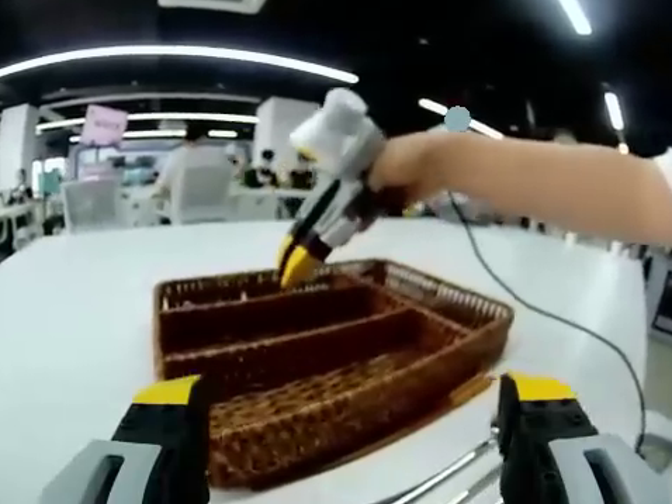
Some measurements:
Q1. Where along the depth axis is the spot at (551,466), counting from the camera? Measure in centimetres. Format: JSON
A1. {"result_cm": 4.4}

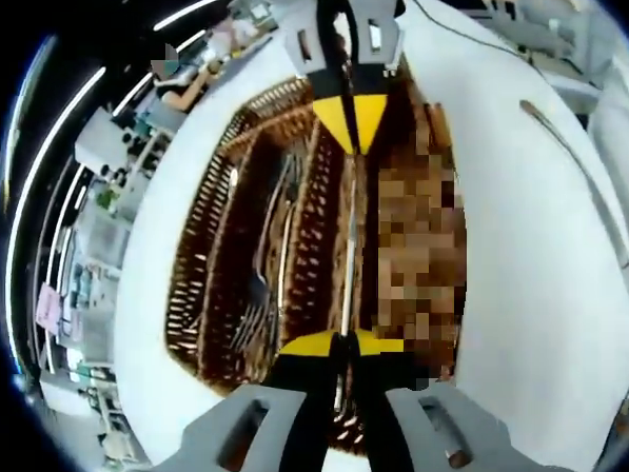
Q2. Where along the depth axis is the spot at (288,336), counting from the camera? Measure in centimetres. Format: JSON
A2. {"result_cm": 11.6}

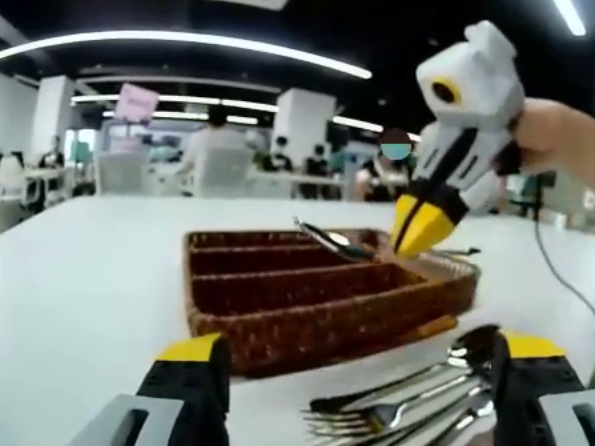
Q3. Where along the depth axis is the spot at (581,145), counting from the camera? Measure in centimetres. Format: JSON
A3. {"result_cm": 14.1}

